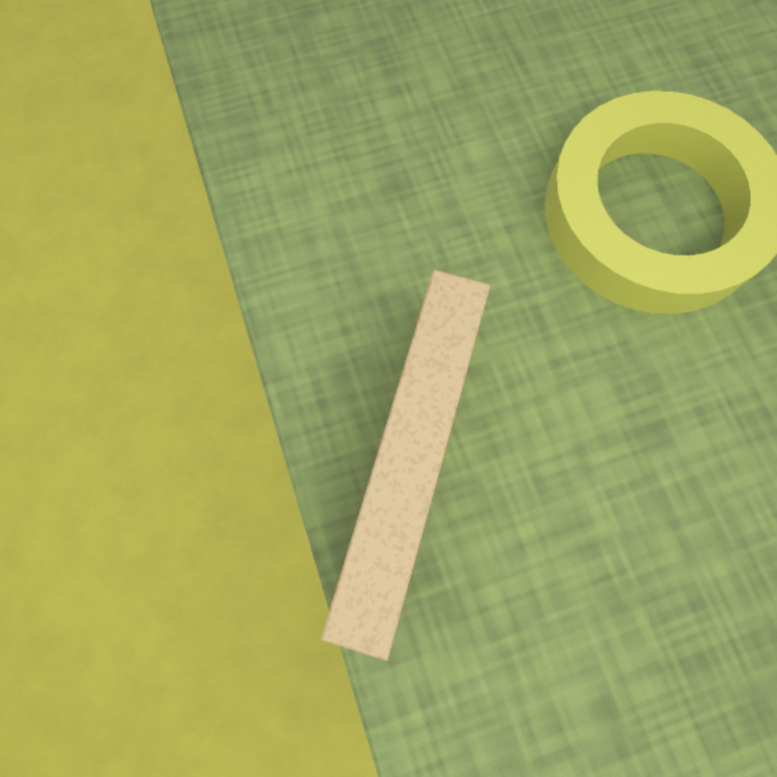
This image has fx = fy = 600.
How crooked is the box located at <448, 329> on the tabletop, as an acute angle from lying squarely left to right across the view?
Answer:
~73°.
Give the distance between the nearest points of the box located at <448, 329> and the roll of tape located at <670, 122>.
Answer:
~67 millimetres.
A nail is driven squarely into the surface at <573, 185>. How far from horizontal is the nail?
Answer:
~90°.
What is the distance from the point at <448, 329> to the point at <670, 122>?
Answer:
~183 millimetres.
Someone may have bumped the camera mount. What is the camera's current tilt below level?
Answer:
~74°.
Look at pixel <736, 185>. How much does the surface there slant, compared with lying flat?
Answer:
~90°.
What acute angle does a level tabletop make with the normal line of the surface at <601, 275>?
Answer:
~0°.
